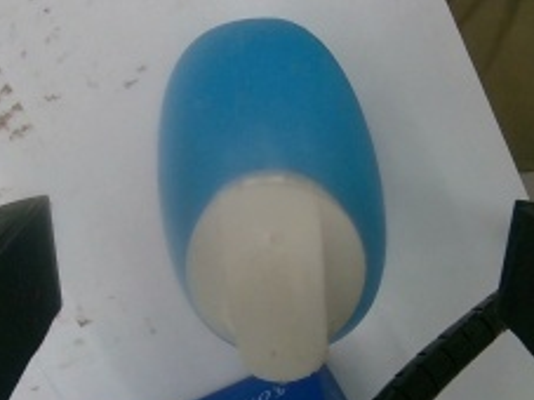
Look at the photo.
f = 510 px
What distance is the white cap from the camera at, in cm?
about 8.8 centimetres
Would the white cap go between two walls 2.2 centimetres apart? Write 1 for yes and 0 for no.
0
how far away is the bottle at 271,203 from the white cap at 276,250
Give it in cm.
about 1.0 centimetres
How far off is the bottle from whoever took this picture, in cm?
about 9.4 centimetres
